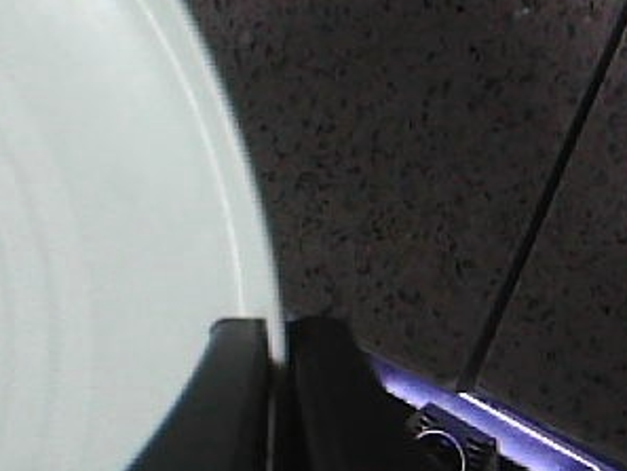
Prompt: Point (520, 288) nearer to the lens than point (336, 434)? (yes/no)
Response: no

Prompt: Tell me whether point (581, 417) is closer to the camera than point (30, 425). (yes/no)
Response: no

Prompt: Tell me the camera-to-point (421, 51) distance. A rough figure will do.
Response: ~0.25 m

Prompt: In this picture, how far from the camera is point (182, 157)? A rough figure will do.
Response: ~0.13 m

